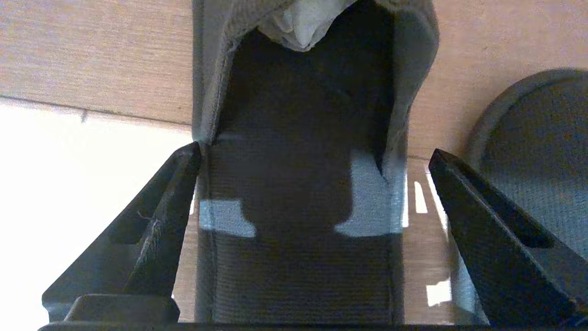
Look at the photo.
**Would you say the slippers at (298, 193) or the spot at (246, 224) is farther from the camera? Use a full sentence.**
Depth comparison of the slippers at (298, 193) and the spot at (246, 224): the farther is the spot at (246, 224).

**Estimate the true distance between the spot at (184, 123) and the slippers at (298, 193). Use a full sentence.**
The distance from the spot at (184, 123) to the slippers at (298, 193) is 7.7cm.

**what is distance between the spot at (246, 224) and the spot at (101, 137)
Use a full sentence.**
The distance of the spot at (246, 224) from the spot at (101, 137) is about 8.1cm.

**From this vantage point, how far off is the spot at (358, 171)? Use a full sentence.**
The spot at (358, 171) sits 14.8cm from the camera.

